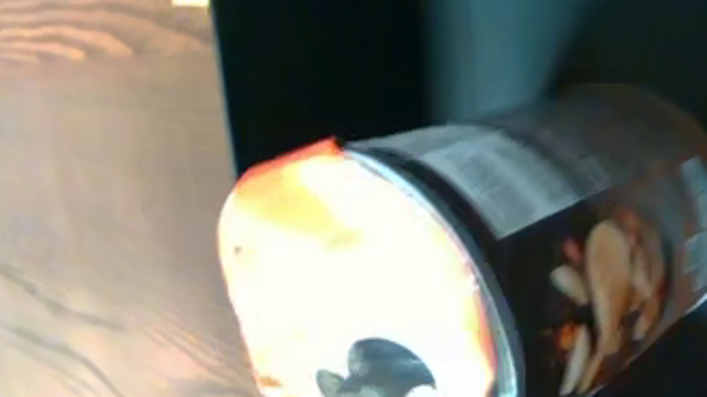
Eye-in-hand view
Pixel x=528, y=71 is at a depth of 19.8 cm.
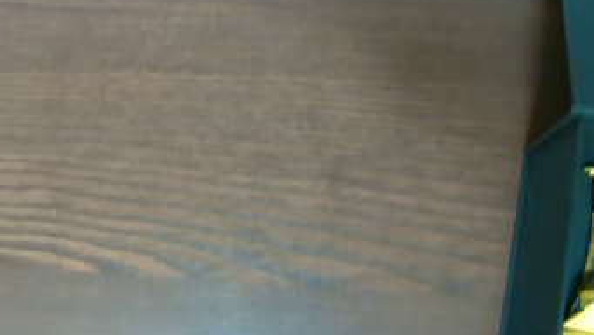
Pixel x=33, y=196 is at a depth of 39.0 cm.
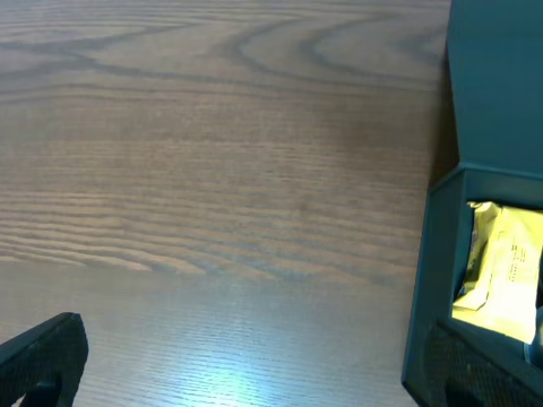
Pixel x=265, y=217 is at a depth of 37.5 cm.
